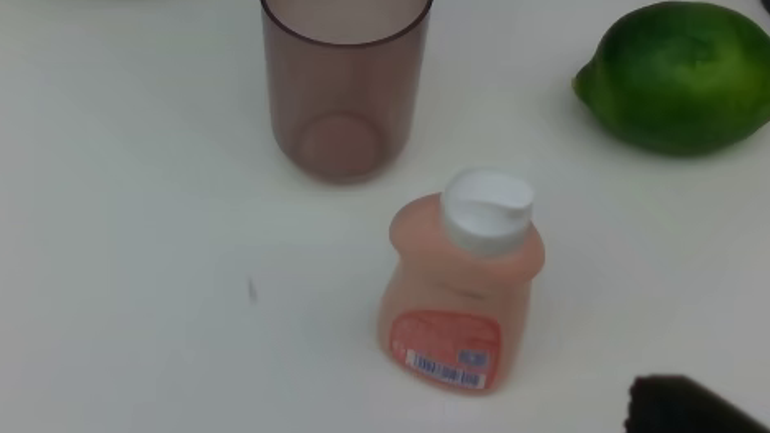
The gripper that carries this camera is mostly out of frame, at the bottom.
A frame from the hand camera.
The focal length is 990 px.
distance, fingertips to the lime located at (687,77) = 35.1 cm
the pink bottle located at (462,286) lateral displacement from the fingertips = 6.1 cm to the right
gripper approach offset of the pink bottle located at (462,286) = 18.7 cm
